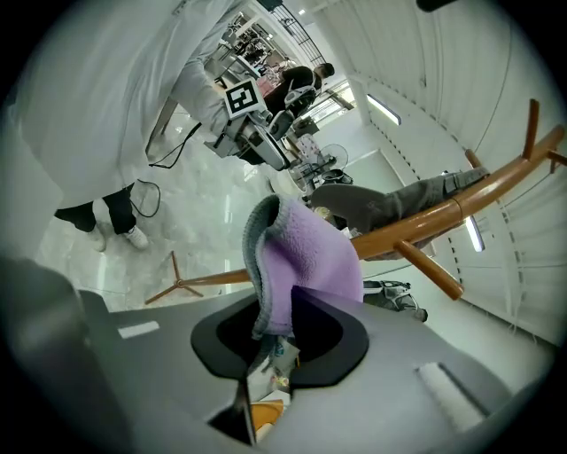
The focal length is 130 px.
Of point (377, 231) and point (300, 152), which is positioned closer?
point (377, 231)

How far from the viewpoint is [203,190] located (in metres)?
1.112

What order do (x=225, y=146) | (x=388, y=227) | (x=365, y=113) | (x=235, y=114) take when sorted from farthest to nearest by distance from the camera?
1. (x=365, y=113)
2. (x=225, y=146)
3. (x=235, y=114)
4. (x=388, y=227)

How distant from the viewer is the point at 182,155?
1001 mm

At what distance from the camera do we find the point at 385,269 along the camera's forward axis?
2735 mm

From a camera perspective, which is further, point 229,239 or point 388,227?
point 229,239

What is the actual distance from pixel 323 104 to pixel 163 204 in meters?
6.576

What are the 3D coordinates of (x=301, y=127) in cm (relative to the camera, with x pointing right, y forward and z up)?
(62.7, 429.0, 348.9)

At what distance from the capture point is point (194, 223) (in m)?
0.955

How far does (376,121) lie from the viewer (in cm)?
305.9

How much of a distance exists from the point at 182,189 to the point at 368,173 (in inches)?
172.32

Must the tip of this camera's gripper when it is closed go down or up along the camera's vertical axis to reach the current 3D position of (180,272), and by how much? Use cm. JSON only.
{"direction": "down", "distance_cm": 28.4}

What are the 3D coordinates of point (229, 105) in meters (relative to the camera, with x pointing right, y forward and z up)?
(-0.103, 0.193, 0.217)

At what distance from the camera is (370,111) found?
9.574ft

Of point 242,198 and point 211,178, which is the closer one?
point 211,178

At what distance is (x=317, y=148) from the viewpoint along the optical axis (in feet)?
13.330

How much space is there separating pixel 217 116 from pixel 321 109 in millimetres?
6398

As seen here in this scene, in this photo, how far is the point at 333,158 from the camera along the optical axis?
3309 millimetres

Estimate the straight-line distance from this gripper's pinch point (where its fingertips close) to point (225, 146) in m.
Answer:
0.283

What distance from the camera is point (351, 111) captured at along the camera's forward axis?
13.073ft

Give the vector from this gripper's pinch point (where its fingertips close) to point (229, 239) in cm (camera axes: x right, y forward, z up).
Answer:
(-50.3, 109.1, -10.8)

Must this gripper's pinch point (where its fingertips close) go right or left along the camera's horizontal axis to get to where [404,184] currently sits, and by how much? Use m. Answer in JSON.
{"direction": "right", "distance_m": 3.084}

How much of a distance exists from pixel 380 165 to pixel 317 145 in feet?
6.876

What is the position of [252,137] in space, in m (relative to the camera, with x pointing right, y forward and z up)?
(-0.061, 0.226, 0.160)

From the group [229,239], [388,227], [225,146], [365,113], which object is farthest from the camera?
[365,113]

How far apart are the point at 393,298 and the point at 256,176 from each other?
2.370m

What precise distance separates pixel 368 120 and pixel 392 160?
5.650ft
